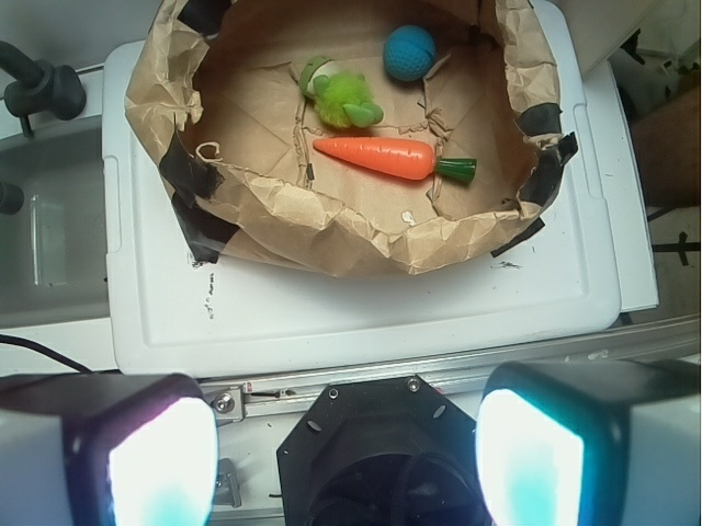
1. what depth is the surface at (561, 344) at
approximately 27.8cm
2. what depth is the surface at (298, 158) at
approximately 28.9cm
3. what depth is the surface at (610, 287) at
approximately 28.0cm
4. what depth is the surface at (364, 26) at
approximately 29.5cm
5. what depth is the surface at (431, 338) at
approximately 27.9cm
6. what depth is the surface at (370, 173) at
approximately 29.4cm
